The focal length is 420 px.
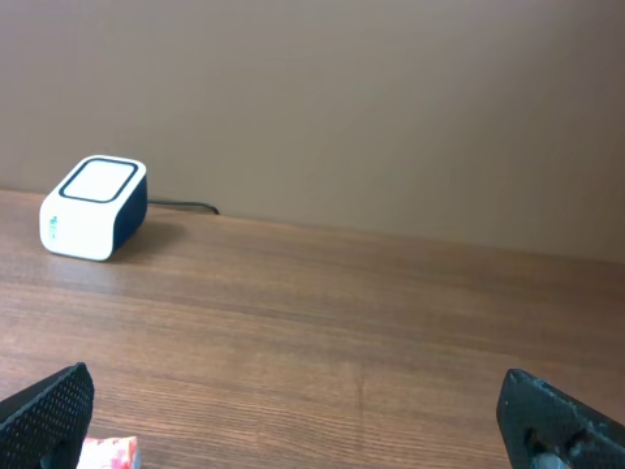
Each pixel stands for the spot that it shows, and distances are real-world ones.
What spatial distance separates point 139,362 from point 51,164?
42.1 cm

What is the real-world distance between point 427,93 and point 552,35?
0.530ft

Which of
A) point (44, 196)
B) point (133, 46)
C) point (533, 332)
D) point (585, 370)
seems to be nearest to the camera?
point (585, 370)

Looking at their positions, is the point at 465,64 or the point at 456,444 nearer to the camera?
the point at 456,444

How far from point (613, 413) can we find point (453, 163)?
1.156 ft

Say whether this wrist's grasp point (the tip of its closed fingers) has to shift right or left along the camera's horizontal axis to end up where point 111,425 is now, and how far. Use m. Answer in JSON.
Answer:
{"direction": "left", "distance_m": 0.136}

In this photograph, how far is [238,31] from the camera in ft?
1.746

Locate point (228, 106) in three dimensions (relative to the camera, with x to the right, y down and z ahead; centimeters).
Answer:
(-11.6, -17.6, 57.4)

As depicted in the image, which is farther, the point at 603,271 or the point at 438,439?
the point at 603,271

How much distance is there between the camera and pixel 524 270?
0.601m

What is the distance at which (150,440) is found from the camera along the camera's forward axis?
11.09 inches

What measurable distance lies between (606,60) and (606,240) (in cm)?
26.5

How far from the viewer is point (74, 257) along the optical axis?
47.6 cm

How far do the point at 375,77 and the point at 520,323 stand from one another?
0.348 metres

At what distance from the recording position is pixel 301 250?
56.8cm

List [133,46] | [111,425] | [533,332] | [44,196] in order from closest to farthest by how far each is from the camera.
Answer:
[111,425]
[533,332]
[133,46]
[44,196]

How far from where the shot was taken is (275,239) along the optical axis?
58.7cm

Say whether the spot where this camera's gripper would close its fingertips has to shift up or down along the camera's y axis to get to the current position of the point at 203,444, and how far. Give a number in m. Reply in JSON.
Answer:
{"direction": "down", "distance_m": 0.109}

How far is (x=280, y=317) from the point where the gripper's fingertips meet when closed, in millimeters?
339

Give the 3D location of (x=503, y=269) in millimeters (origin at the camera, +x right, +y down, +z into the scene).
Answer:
(263, 47, 592)

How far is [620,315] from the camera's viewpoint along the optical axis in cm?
52.1

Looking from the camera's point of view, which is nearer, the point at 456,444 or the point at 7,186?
the point at 456,444

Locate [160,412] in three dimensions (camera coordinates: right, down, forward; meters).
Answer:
(-0.111, 0.130, 0.304)

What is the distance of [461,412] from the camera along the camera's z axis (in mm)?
344

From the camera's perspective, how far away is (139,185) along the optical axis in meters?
0.510

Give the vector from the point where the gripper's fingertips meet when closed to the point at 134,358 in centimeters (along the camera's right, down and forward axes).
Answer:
(-14.6, 7.0, 25.4)

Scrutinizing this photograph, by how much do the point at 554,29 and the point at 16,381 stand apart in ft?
2.217
